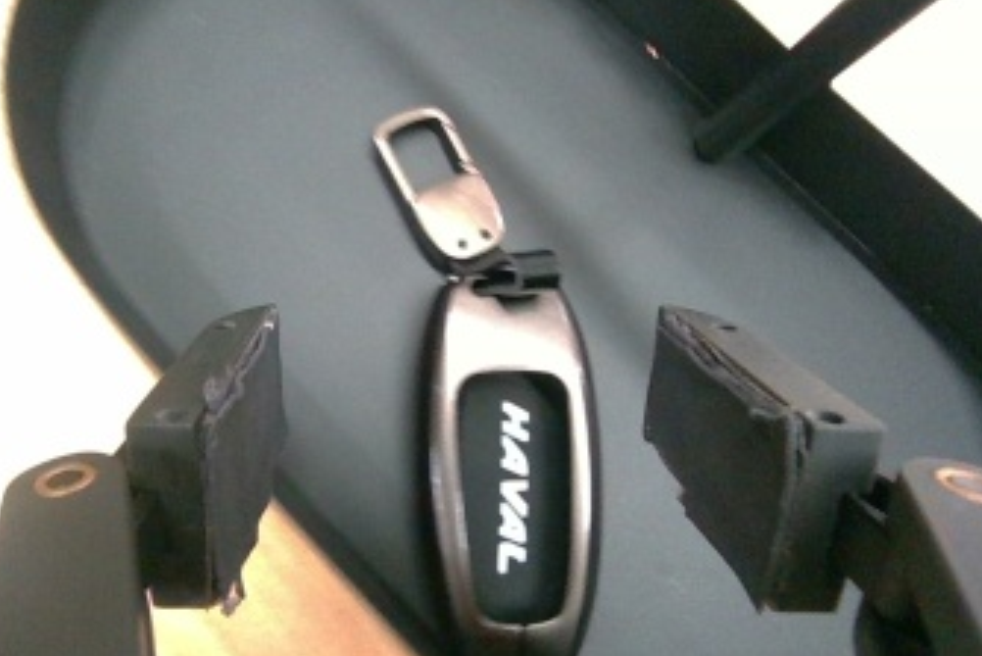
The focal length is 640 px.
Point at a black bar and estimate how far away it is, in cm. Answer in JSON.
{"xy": [815, 51], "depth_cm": 13.3}
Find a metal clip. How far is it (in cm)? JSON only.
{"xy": [439, 186], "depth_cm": 16.9}
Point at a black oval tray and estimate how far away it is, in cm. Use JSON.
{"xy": [230, 95], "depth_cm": 17.2}
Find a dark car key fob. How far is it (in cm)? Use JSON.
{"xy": [513, 489], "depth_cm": 13.4}
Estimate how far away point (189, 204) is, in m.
0.166
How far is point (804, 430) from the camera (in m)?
0.066
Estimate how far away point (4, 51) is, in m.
0.141
